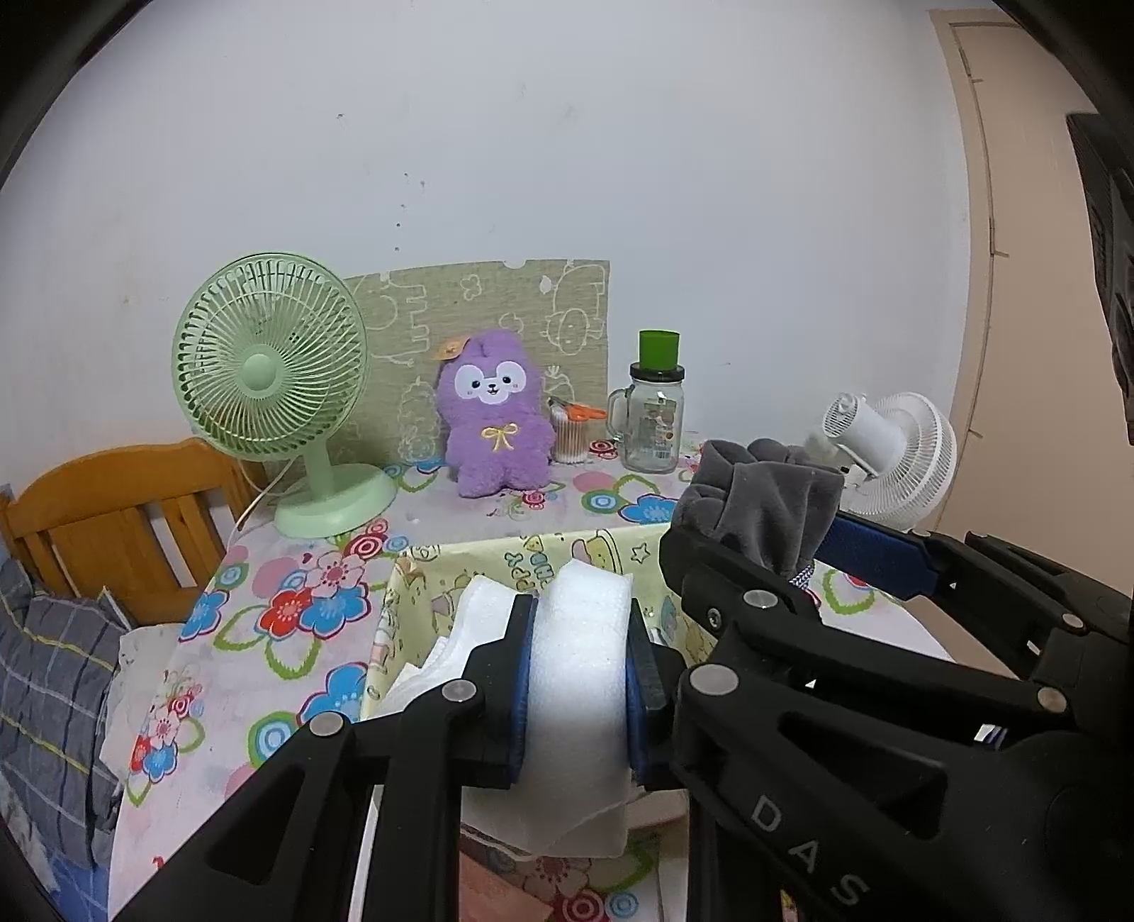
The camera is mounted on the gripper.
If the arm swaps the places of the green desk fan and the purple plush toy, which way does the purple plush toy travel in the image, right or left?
Left.

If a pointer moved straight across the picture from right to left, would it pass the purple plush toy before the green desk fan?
Yes.

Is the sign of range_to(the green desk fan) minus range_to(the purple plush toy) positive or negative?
Negative.

